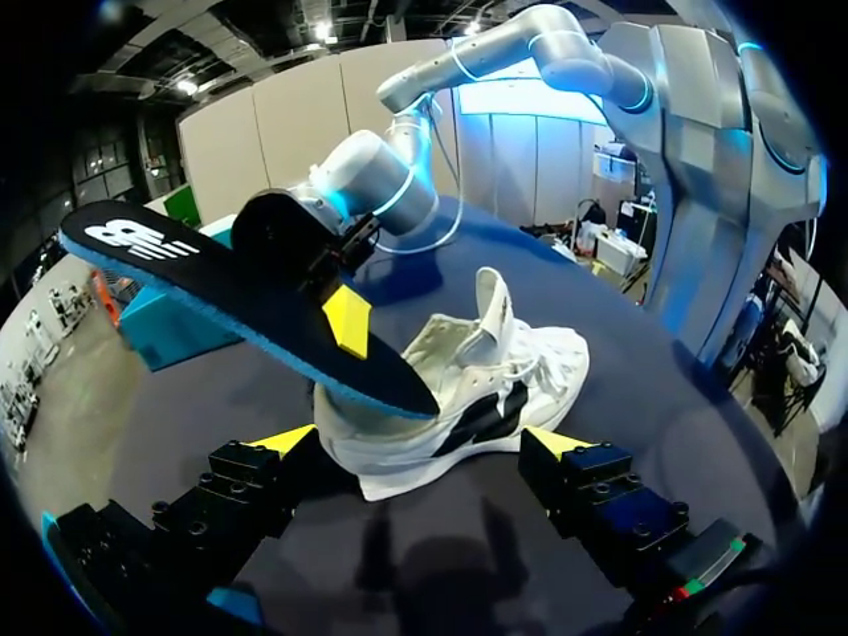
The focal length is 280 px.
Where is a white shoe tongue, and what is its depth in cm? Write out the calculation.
Location: (484, 347)
Edge pixels: (478, 365), (501, 276)
Span in the image = √((501 − 478)² + (365 − 276)²) = 92 px
Real span ≈ 6.1 cm
Distance from the camera = focal length × real span ÷ span in the image = 280 × 6.1 ÷ 92 = 18.6 cm
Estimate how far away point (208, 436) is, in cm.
27.1
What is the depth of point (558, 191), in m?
2.31
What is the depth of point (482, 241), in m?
0.64
